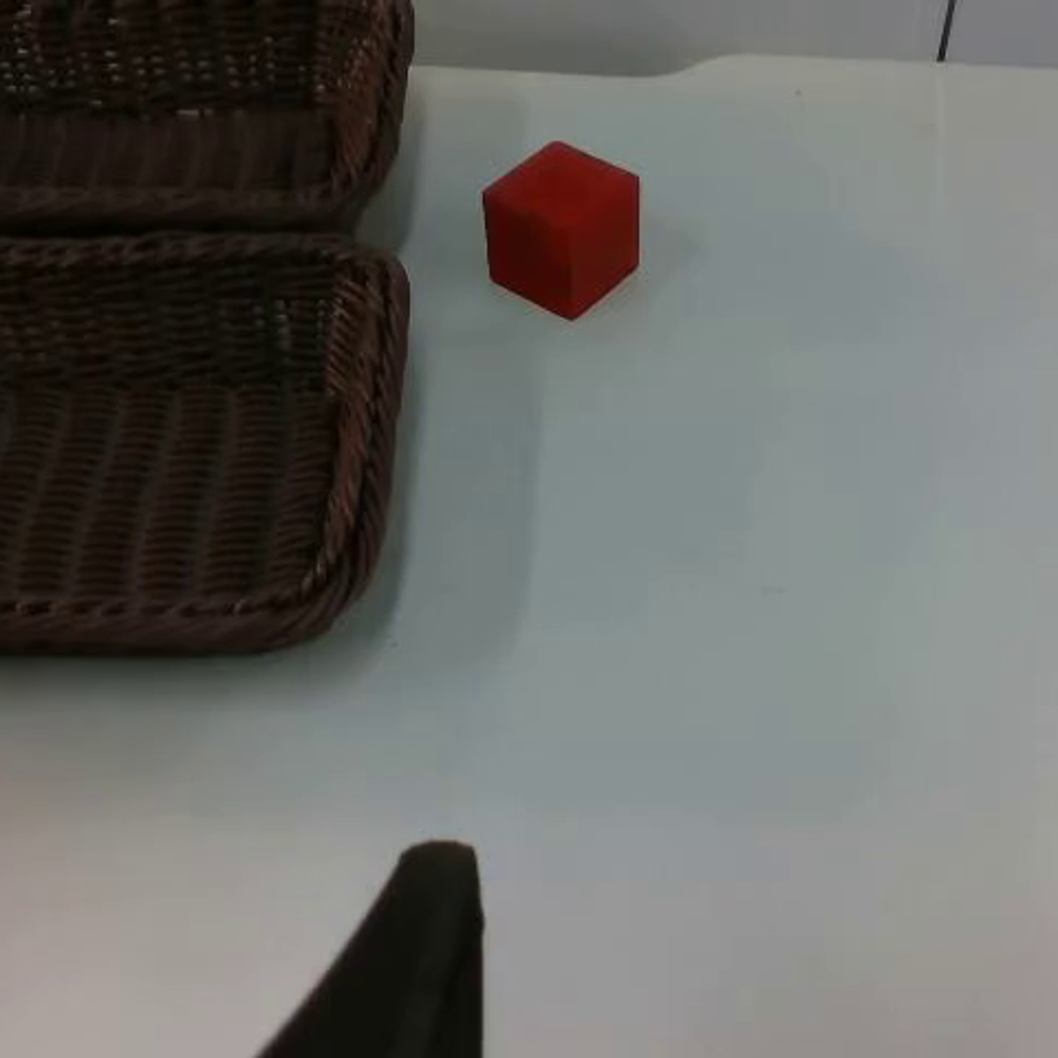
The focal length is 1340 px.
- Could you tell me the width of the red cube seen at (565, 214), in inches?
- ~2.6 in.
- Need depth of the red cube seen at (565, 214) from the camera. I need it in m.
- ~0.563 m.
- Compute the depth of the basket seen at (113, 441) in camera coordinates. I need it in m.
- ~0.536 m.
